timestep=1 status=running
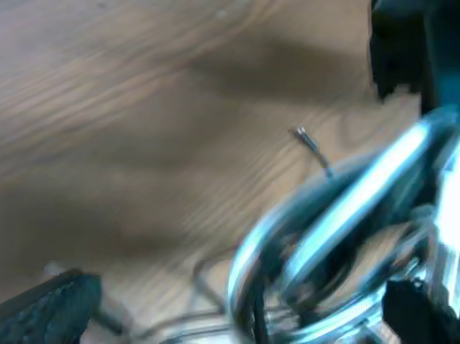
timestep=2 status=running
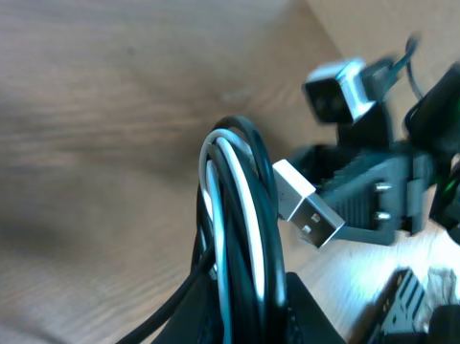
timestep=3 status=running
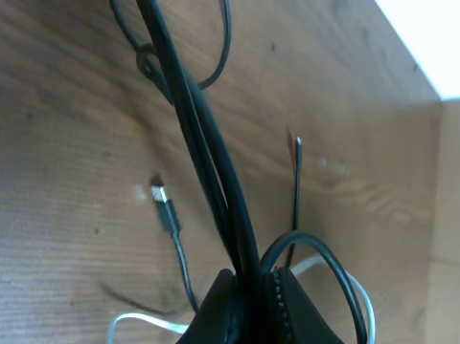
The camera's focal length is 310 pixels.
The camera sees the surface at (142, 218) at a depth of 235 mm.
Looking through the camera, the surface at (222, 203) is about 82 mm away.
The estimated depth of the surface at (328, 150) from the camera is 412 mm.
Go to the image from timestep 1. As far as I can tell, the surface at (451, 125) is 94 mm from the camera.
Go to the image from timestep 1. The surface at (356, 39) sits 490 mm from the camera.
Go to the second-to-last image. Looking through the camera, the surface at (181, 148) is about 424 mm away.
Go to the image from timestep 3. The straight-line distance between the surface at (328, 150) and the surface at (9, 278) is 357 mm.
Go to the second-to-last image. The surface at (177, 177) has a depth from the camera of 401 mm.
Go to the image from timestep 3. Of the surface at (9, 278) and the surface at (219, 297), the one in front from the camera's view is the surface at (219, 297).
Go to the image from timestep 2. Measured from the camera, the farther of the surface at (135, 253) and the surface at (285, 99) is the surface at (285, 99).
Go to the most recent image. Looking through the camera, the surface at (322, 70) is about 402 mm away.
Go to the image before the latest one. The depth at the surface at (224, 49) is 580 mm.
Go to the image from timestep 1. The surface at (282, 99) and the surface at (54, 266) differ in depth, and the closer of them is the surface at (54, 266).
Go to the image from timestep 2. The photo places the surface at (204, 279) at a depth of 81 mm.
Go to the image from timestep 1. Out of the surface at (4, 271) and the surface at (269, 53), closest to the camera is the surface at (4, 271).
